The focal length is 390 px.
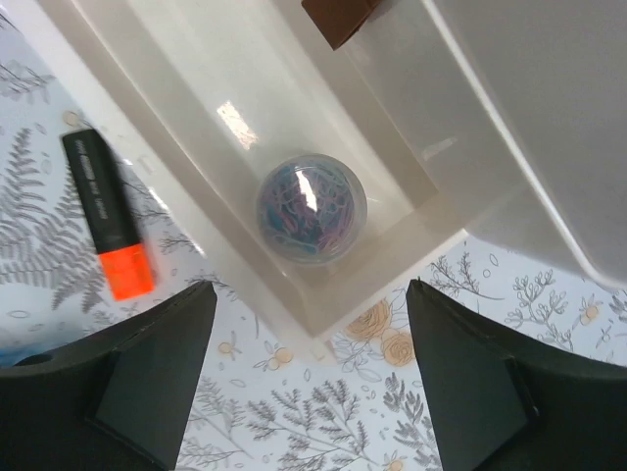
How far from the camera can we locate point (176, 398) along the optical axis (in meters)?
0.109

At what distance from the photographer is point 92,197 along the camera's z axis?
22.9 cm

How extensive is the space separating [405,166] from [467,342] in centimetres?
18.0

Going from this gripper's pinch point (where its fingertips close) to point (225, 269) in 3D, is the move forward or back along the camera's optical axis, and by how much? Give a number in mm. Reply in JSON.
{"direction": "forward", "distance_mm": 36}

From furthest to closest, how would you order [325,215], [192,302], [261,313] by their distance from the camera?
1. [325,215]
2. [261,313]
3. [192,302]

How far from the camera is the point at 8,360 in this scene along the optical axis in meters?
0.240

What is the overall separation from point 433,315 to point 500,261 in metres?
0.200

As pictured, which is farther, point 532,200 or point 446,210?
point 446,210

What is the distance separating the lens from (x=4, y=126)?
0.227 metres

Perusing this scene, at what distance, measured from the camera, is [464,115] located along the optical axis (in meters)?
0.123

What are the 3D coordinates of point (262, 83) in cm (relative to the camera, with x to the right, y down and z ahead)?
(-3.2, -9.5, 23.3)

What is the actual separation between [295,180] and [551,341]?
0.838ft

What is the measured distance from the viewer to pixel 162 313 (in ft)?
0.345

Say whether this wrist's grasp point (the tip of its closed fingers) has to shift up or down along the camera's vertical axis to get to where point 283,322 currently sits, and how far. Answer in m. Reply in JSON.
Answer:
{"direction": "down", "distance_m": 0.023}

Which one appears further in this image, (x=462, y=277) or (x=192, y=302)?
(x=462, y=277)

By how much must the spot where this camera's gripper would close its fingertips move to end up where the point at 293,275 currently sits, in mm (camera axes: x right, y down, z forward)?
(-13, 6, 120)

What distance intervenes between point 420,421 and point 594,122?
0.283 m

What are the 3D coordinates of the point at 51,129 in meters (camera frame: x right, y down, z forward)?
(-0.159, -0.067, 0.231)

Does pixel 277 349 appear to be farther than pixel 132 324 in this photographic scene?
Yes

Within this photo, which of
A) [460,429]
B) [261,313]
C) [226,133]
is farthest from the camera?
[226,133]

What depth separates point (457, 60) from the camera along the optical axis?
107mm

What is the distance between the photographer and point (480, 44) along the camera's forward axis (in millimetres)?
97

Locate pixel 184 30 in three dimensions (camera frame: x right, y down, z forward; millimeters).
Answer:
(-75, -122, 223)

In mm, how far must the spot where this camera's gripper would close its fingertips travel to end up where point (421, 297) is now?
42

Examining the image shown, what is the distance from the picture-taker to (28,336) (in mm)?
253

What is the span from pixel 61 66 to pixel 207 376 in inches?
8.21
